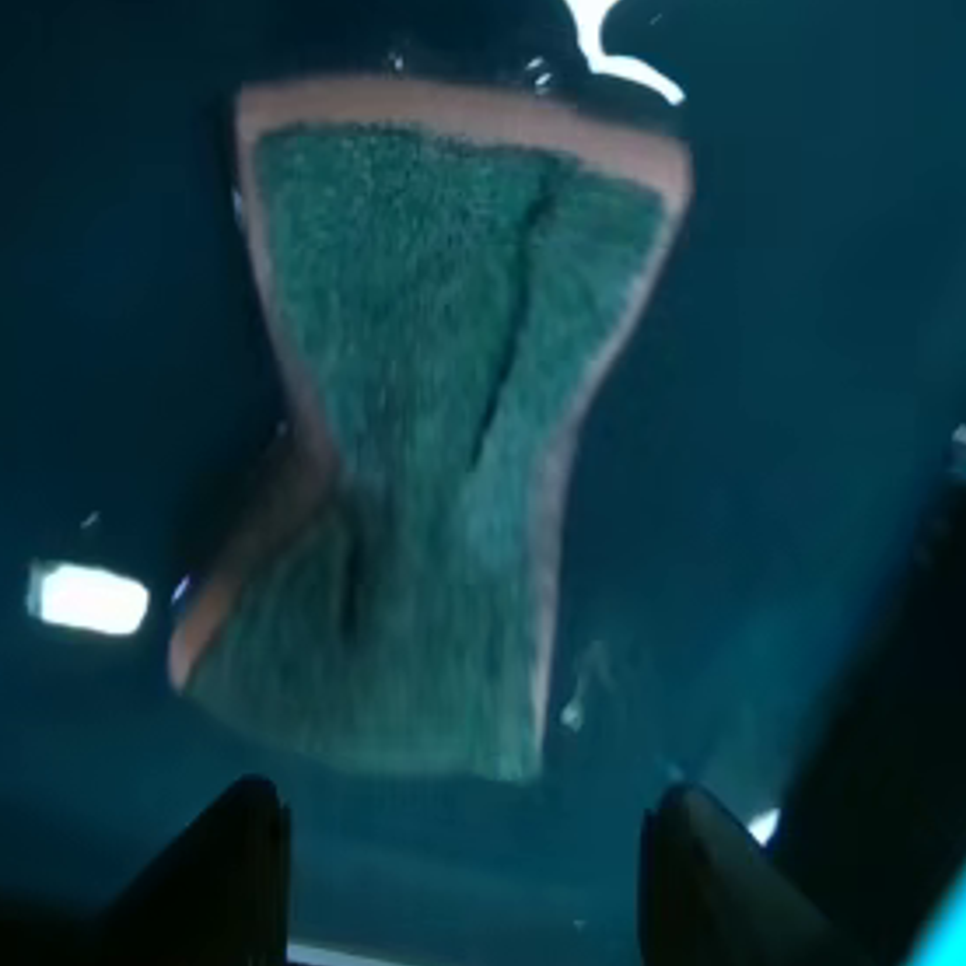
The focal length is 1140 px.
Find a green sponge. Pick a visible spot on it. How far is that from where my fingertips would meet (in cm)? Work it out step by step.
Where the fingertips would meet: pixel (460, 836), depth ≈ 9.5 cm
Green sponge: pixel (411, 432), depth ≈ 14.2 cm
Ahead = object depth − fingertip depth = 14.2 − 9.5 = 4.7 cm
Right of the fingertips ≈ -0.7 cm
Down from the fingertips ≈ -3.4 cm
Distance = √(ahead² + right² + down²) = √(4.7² + (-0.7)² + (-3.4)²) = 5.8 cm
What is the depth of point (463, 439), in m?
0.143
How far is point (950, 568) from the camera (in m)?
0.175
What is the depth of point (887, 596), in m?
0.181
